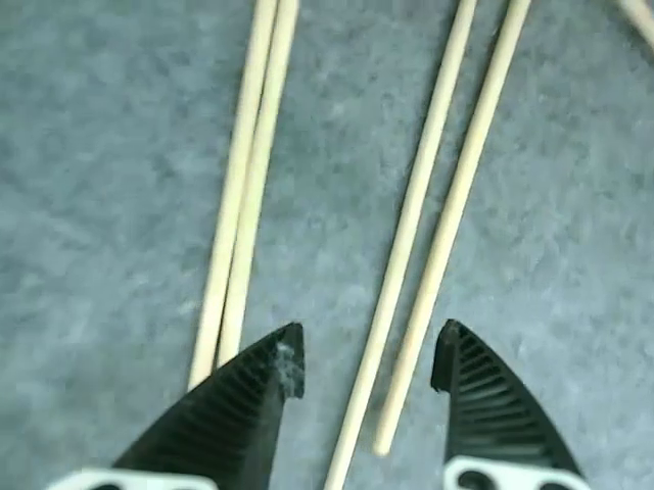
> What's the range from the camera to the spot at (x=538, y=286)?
around 7.0 in
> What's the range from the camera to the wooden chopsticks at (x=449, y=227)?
around 6.5 in
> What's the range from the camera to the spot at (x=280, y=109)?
around 6.0 in
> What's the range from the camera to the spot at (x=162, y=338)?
around 6.2 in
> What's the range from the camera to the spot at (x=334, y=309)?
around 6.5 in
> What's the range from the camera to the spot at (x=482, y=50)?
around 6.3 in
